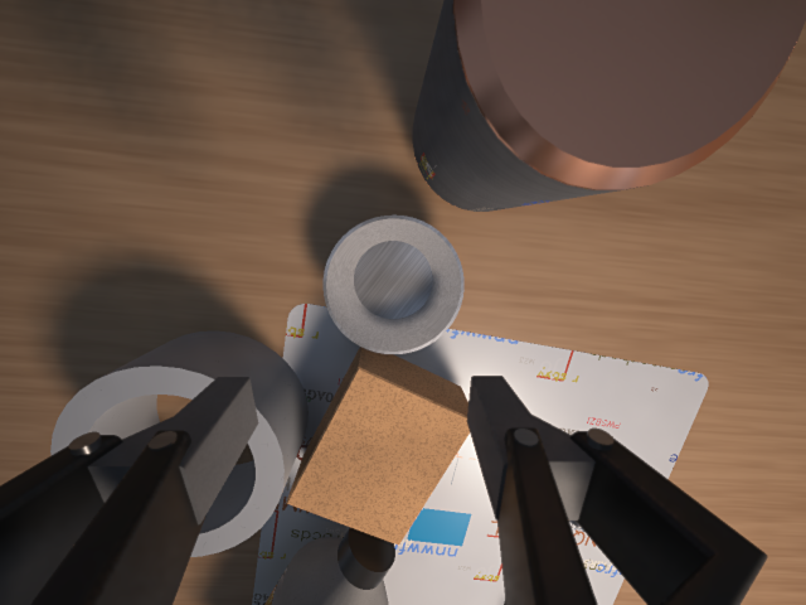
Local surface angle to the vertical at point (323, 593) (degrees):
32°
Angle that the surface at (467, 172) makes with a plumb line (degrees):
0°
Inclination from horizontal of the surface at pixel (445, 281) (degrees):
63°
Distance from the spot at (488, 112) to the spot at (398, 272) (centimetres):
11.3 centimeters
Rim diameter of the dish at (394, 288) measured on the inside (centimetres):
6.5 centimeters
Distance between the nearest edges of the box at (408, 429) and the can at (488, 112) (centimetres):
9.0 centimeters
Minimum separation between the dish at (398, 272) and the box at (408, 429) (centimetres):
0.6 centimeters
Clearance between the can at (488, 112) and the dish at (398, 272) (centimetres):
1.6 centimeters
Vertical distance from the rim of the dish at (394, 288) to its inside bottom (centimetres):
2.2 centimeters
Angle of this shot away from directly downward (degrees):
13°
